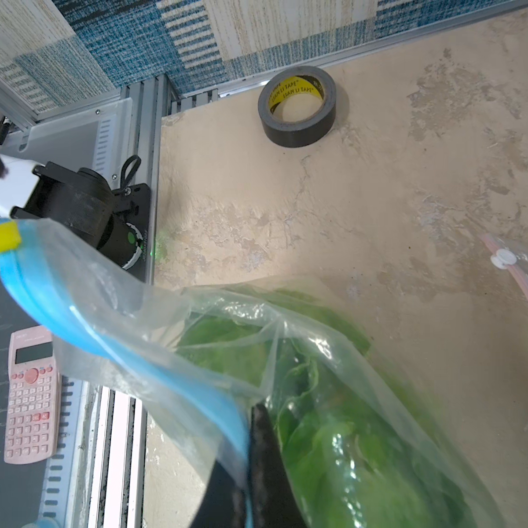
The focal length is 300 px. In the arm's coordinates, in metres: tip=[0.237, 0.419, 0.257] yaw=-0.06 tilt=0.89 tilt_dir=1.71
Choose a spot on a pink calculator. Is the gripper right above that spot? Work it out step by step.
Pink calculator: pixel (32, 369)
Going straight down, the gripper lands at: (302, 407)
Error right in the image ≈ -0.350 m
Error up in the image ≈ 0.035 m
Image right, in the arm's axes = (cos(yaw), sin(yaw)) = (cos(-0.06), sin(-0.06)) = (0.998, -0.060)
Image up, in the arm's axes = (-sin(yaw), cos(yaw)) = (0.060, 0.998)
Move = error right × image right + error up × image up = -0.350 × (0.998, -0.060) + 0.035 × (0.060, 0.998) = (-0.347, 0.056) m
New position = tip + move = (0.237, 0.419) + (-0.347, 0.056) = (-0.110, 0.475) m
Length of the move = √((-0.347)² + 0.056²) = 0.351 m
Lined up (within 0.02 m)? 0.351 ≥ 0.02, so no
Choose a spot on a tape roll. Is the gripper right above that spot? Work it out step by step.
Tape roll: pixel (302, 79)
Going straight down, the gripper lands at: (302, 407)
Error right in the image ≈ 0.027 m
Error up in the image ≈ 0.398 m
Image right, in the arm's axes = (cos(yaw), sin(yaw)) = (cos(-0.06), sin(-0.06)) = (0.998, -0.060)
Image up, in the arm's axes = (-sin(yaw), cos(yaw)) = (0.060, 0.998)
Move = error right × image right + error up × image up = 0.027 × (0.998, -0.060) + 0.398 × (0.060, 0.998) = (0.051, 0.396) m
New position = tip + move = (0.237, 0.419) + (0.051, 0.396) = (0.288, 0.815) m
Length of the move = √(0.051² + 0.396²) = 0.399 m
Lined up (within 0.02 m)? 0.399 ≥ 0.02, so no
